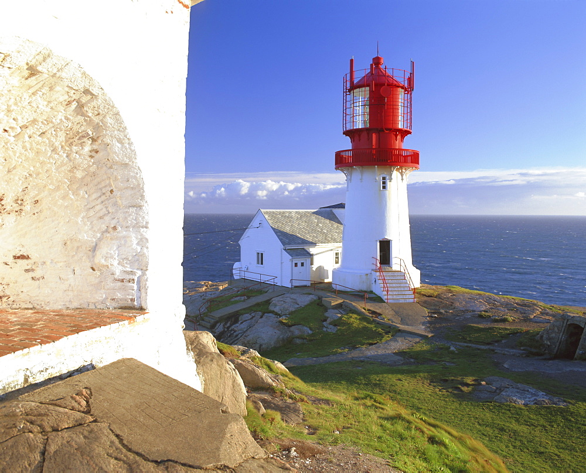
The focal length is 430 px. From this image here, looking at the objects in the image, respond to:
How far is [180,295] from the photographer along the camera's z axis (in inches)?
193

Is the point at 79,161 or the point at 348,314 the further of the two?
the point at 348,314

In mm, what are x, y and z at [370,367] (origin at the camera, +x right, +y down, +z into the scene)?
(2265, 3850, 12703)

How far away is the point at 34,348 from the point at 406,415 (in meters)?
6.59

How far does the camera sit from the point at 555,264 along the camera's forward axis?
59.6m

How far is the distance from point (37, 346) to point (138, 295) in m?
1.26

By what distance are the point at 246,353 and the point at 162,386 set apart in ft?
21.7

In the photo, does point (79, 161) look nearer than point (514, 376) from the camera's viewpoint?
Yes

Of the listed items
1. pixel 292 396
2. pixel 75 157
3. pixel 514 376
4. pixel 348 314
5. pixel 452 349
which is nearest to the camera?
pixel 75 157

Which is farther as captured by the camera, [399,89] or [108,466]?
[399,89]

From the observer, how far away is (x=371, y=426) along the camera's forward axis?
6707mm

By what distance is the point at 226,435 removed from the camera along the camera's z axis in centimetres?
267

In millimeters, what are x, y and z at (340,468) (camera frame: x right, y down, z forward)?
(481, 2371, 4410)

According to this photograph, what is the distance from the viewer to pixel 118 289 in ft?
14.5

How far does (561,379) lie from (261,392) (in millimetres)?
8517

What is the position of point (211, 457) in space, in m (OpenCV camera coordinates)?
(-0.46, 1.26, 2.47)

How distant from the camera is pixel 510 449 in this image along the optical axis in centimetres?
750

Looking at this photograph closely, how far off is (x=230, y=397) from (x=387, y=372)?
7.39m

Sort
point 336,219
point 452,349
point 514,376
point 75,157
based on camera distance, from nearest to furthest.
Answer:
point 75,157
point 514,376
point 452,349
point 336,219

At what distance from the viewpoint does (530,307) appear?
66.8 ft

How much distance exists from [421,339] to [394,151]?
10242 mm

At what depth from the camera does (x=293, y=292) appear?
22906mm

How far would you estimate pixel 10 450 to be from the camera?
7.35 ft
